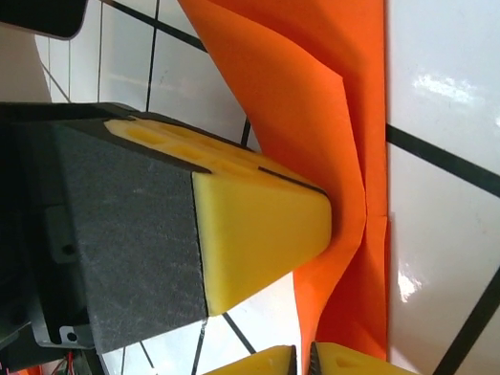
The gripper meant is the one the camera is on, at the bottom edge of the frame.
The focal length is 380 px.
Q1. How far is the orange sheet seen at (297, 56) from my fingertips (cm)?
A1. ~8 centimeters

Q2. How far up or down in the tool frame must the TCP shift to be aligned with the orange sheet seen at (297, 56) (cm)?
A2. 7 centimeters up

